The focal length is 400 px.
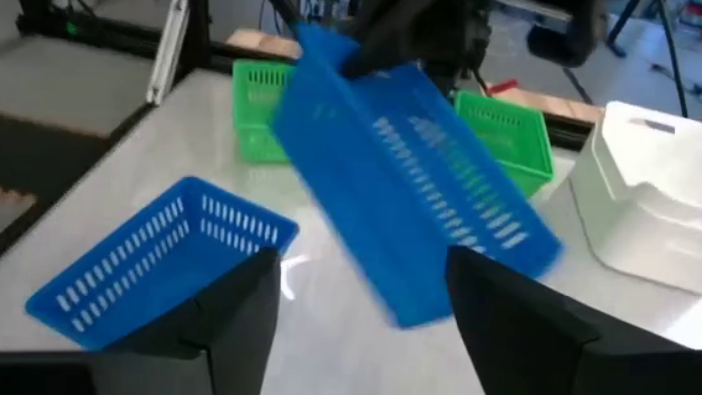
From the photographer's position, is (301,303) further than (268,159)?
No

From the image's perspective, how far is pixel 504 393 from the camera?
0.081m

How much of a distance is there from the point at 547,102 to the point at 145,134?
651 mm

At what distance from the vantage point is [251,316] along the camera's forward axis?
78 millimetres

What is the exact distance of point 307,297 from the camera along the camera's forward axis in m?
0.340

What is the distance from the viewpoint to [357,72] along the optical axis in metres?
0.216

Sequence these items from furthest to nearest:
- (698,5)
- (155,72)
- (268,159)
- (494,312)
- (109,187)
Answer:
(698,5) → (155,72) → (268,159) → (109,187) → (494,312)

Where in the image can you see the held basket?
[419, 191]

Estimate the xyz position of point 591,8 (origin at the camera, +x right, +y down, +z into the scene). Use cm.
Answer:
(12.1, -9.5, 20.7)

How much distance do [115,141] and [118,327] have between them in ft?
0.812

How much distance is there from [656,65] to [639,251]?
12.858 feet

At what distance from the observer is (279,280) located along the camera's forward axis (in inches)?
4.00

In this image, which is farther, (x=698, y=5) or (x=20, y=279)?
(x=698, y=5)

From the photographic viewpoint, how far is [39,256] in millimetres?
322

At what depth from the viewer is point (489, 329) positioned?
8.5 cm

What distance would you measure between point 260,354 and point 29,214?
0.379 m

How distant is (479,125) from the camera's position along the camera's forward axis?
21.44 inches

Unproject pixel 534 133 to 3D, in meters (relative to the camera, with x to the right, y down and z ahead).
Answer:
(0.227, -0.080, 0.509)
